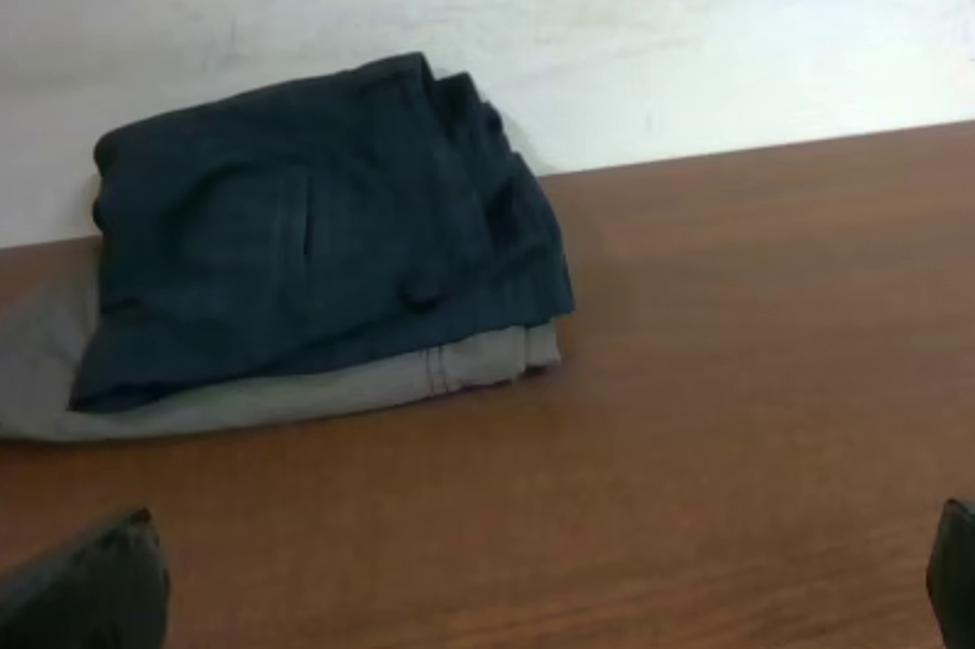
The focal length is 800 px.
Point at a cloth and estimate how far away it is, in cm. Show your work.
Position in the image: (324, 216)
Opposite edges: (100, 274), (530, 176)
Span in the image = sqrt((530 - 100)^2 + (274 - 176)^2) = 441 px
True span ≈ 24.7 cm
Distance = focal length * true span / span in the image = 800 * 24.7 / 441 = 44.8 cm
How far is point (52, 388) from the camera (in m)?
0.386
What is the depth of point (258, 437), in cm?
39.1
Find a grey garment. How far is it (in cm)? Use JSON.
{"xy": [3, 373], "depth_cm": 38.7}
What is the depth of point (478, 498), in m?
0.344
